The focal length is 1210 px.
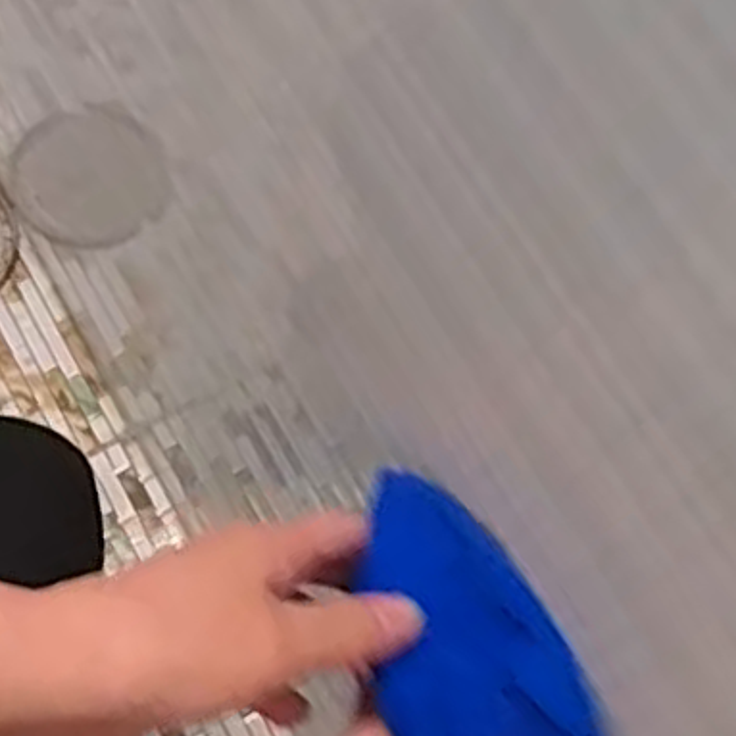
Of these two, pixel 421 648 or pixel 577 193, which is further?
pixel 421 648

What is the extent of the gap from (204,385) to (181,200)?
0.600ft

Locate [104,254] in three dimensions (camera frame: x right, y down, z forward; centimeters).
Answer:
(-24.6, -10.6, 111.7)

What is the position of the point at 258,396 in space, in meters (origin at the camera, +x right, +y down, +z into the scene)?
(-0.099, 0.026, 1.084)

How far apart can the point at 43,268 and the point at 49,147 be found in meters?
0.131

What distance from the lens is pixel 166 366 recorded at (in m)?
1.089

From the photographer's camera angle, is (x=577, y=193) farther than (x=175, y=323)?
No

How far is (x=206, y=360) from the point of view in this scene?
1.092m

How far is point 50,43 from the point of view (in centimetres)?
119.6

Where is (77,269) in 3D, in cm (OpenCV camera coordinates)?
(-27.0, -9.1, 110.9)

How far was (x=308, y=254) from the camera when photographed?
3.660ft

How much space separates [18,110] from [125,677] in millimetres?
951

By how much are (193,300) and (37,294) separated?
14.3 centimetres

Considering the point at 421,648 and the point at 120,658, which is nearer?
the point at 120,658

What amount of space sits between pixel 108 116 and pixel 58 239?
0.143 m

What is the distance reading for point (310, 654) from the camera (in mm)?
337

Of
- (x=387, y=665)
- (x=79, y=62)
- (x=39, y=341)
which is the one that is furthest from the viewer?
(x=79, y=62)

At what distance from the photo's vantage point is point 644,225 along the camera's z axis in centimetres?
27.9

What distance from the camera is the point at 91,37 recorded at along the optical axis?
1207 millimetres

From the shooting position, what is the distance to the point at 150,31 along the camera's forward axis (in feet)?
3.997

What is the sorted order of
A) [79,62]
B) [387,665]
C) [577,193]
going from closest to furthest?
[577,193], [387,665], [79,62]

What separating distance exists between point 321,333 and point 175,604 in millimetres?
785

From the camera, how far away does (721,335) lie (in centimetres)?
27.6
